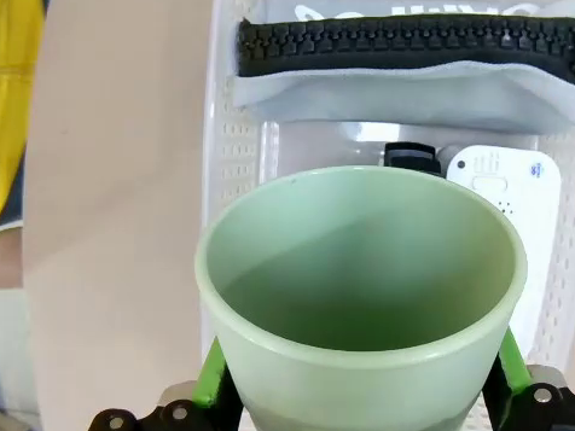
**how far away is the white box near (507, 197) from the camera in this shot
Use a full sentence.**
The camera sees the white box near (507, 197) at a depth of 22.7 centimetres.

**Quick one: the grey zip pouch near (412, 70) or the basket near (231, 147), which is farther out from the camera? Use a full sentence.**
Checking the basket near (231, 147) against the grey zip pouch near (412, 70), the farther from the camera turns out to be the basket.

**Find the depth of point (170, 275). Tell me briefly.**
Along the camera's viewing axis, point (170, 275) is 32.8 centimetres out.

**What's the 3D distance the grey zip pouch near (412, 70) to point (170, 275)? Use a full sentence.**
In the real scene, the grey zip pouch near (412, 70) and point (170, 275) are separated by 23.5 centimetres, point to point.

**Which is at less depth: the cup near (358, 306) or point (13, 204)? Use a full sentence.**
The cup near (358, 306) and point (13, 204) differ in depth, and the closer of them is the cup near (358, 306).

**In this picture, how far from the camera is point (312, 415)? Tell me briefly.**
Point (312, 415) lies at roughly 8.8 centimetres from the camera.

